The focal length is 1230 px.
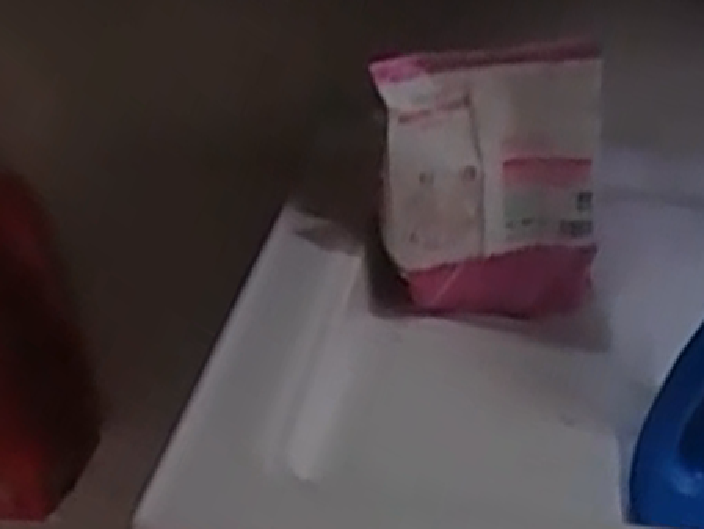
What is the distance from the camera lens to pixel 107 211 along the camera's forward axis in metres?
1.08

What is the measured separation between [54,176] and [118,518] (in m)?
0.34

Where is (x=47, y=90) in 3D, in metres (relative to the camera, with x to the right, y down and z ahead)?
(-0.243, -0.139, 1.029)

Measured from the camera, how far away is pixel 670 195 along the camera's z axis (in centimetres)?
100.8

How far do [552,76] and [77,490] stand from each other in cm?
64.2

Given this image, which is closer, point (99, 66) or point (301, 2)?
point (301, 2)

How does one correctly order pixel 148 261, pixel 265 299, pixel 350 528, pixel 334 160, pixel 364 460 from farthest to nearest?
pixel 148 261 → pixel 334 160 → pixel 265 299 → pixel 364 460 → pixel 350 528

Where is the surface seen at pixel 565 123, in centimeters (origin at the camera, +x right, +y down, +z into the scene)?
(14.7, -9.7, 84.7)

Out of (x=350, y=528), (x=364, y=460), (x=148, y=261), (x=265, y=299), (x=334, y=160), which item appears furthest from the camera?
(x=148, y=261)

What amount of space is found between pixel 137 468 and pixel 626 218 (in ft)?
1.72

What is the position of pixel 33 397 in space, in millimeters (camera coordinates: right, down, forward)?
(-294, 124, 1169)

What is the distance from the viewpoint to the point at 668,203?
1.01 meters

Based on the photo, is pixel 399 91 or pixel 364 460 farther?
pixel 399 91

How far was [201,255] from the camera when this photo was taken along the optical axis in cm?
108.2

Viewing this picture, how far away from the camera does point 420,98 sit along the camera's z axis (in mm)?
851

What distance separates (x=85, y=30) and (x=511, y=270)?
0.38 m

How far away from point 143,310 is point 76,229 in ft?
0.30

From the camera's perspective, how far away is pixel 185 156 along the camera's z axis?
102.8cm

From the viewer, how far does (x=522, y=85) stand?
0.84 metres

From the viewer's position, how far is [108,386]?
3.857ft

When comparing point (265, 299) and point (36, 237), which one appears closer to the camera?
point (265, 299)

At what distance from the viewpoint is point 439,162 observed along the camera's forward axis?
860 millimetres

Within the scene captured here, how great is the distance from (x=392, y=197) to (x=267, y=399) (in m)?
0.20
